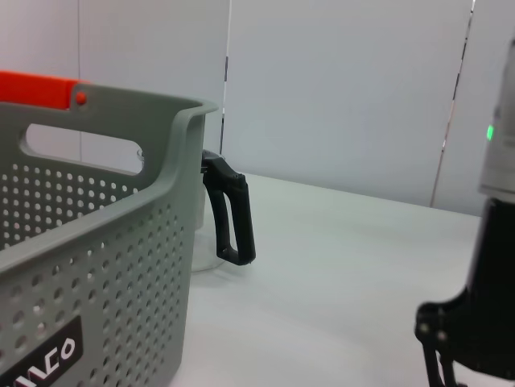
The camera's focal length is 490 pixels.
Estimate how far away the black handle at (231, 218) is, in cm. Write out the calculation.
Physical span: about 11.2 cm
Opposite edges: (220, 156), (240, 265)
Span in the image = sqrt((240 - 220)^2 + (265 - 156)^2) = 111 px
Depth = focal length * physical span / span in the image = 490 * 11.2 / 111 = 49.4 cm
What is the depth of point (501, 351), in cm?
27.2
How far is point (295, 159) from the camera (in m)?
0.90
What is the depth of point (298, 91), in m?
0.86
